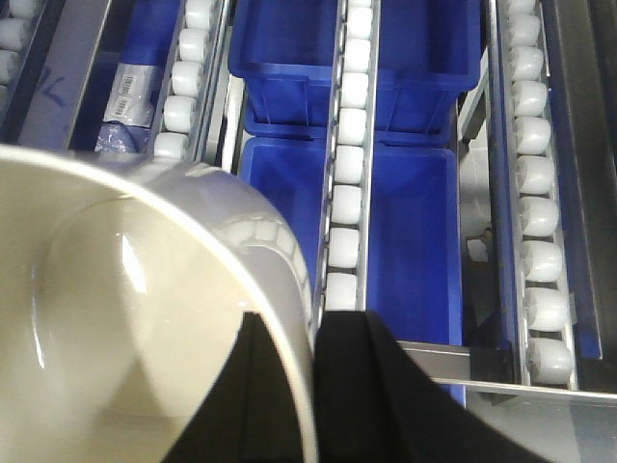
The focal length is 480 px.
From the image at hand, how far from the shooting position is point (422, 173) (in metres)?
0.813

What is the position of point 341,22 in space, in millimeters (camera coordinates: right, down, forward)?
(29, -172, 434)

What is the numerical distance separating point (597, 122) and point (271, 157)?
1.680 feet

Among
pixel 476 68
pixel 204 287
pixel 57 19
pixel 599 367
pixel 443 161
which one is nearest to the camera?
pixel 204 287

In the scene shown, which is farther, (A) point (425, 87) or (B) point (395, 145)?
(B) point (395, 145)

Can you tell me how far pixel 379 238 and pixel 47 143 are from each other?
62.4cm

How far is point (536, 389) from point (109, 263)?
27.4cm

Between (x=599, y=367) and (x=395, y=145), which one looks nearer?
(x=599, y=367)

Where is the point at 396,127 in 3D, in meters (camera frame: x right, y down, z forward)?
(0.142, -0.141, 0.782)

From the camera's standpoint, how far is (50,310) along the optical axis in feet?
0.514

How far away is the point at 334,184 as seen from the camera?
0.386 metres

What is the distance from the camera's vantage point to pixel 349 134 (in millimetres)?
394

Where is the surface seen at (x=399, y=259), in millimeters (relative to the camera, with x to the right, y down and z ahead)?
(162, 83, 862)

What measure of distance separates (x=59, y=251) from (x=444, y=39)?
0.715 meters

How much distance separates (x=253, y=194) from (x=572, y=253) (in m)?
0.346

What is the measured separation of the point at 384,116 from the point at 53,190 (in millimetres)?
664

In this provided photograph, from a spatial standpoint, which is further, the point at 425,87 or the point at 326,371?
the point at 425,87

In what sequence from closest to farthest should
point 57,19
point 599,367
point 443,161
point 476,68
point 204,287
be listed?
point 204,287 < point 599,367 < point 57,19 < point 476,68 < point 443,161

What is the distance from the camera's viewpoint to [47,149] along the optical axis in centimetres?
39.8

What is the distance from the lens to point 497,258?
1.306ft

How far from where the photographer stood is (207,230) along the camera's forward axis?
0.086m

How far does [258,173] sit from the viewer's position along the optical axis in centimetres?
82.3

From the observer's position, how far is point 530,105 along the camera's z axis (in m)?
0.400
